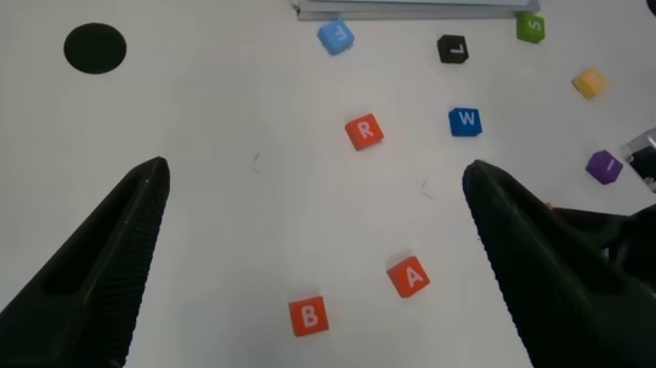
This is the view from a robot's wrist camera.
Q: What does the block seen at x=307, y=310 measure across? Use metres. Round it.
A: 0.03
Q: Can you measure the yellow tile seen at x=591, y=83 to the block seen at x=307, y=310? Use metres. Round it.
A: 0.47
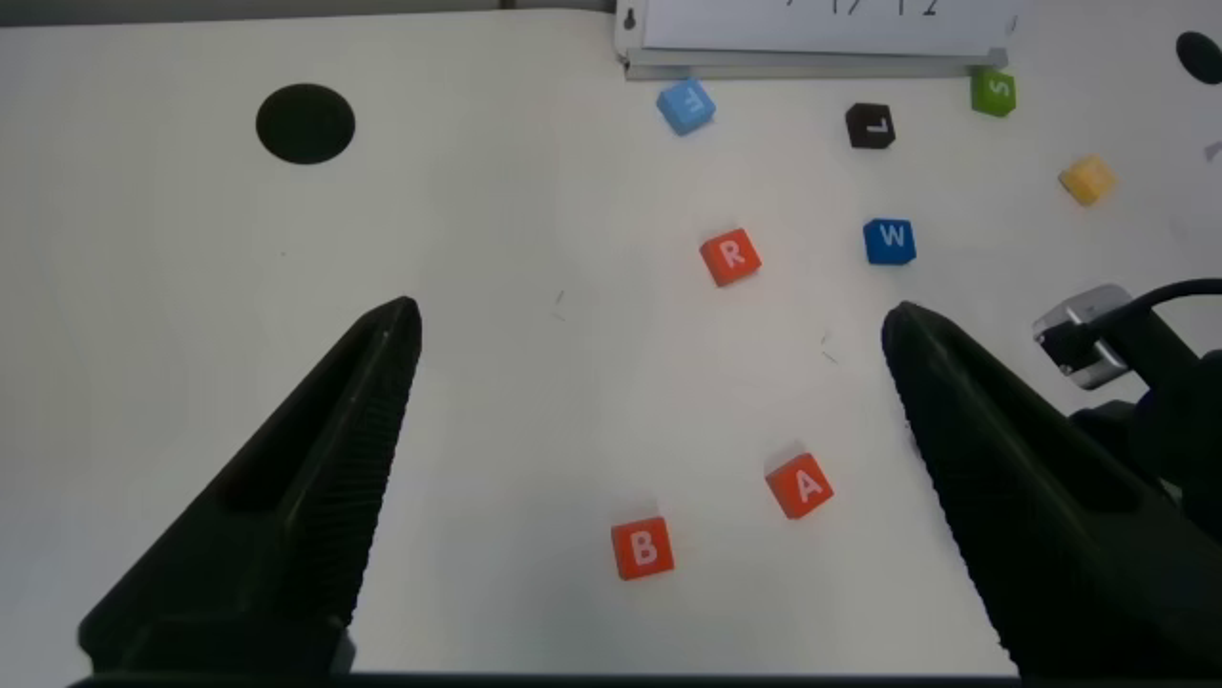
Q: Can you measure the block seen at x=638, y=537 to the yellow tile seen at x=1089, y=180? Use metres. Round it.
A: 0.47
